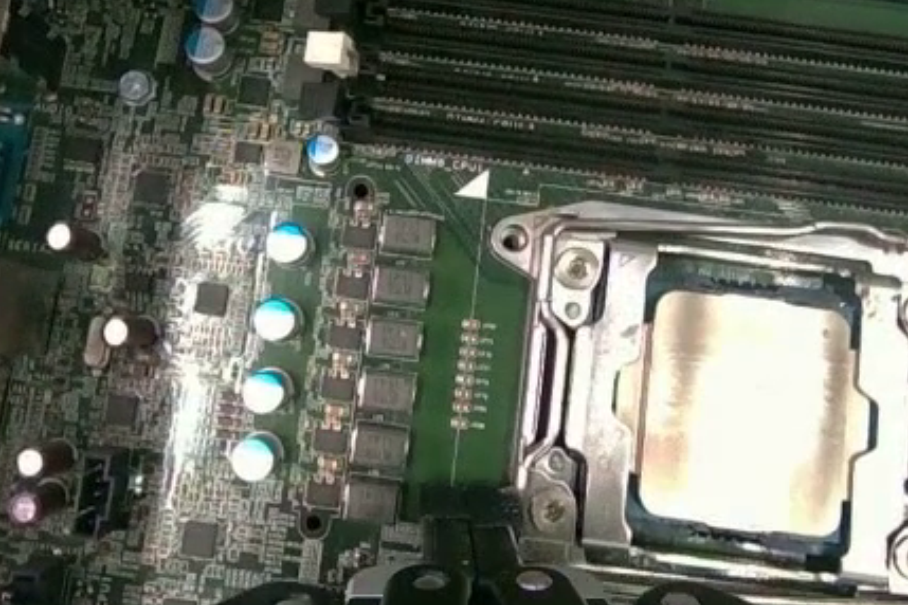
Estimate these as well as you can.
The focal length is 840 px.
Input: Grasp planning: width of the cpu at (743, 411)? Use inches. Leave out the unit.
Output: 1.7
